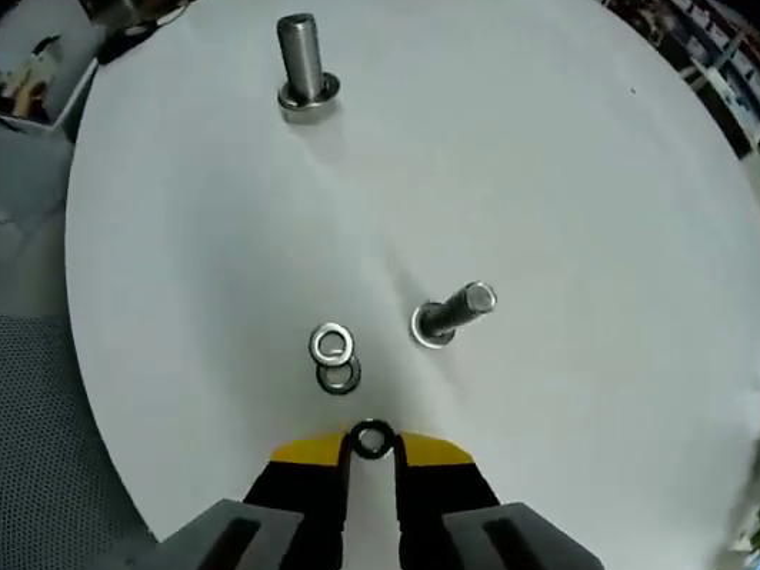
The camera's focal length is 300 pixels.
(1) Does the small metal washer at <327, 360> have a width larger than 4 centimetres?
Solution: no
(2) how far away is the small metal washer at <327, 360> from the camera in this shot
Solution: around 126 millimetres
